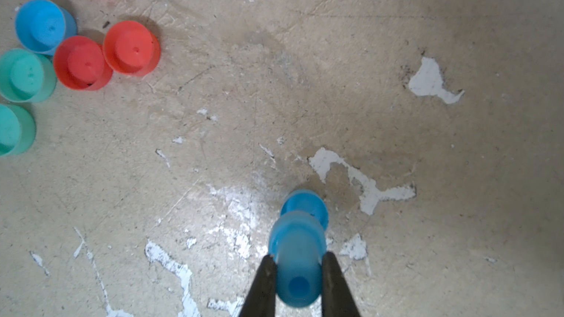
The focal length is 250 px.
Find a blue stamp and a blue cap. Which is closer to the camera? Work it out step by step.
Blue stamp: pixel (298, 246), depth ≈ 9.5 cm
Blue cap: pixel (43, 25), depth ≈ 13.5 cm
Comparison: 9.5 < 13.5
Closer: blue stamp
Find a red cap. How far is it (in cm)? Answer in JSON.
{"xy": [132, 47], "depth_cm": 13.5}
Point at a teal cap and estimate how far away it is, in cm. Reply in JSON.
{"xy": [3, 130], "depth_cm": 13.4}
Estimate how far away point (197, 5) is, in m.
0.138
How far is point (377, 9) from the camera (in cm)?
13.9
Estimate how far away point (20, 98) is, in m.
0.135
